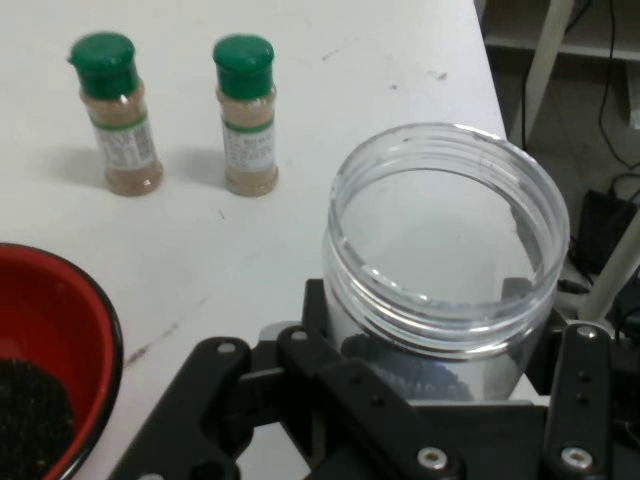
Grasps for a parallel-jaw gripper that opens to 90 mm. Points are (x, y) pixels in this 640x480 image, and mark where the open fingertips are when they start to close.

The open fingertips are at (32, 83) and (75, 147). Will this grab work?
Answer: No

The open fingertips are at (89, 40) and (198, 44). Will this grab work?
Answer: No

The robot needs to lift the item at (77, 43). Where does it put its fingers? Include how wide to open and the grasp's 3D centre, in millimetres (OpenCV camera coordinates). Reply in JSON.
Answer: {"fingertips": [[59, 101], [162, 85]], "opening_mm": 60, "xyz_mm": [-126, -88, 367]}

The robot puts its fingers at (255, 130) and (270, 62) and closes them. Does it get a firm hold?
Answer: Yes

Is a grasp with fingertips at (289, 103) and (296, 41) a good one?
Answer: No

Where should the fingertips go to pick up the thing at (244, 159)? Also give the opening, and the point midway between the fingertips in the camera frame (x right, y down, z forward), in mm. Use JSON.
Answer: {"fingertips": [[198, 95], [294, 93]], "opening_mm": 58, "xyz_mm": [-45, -89, 372]}

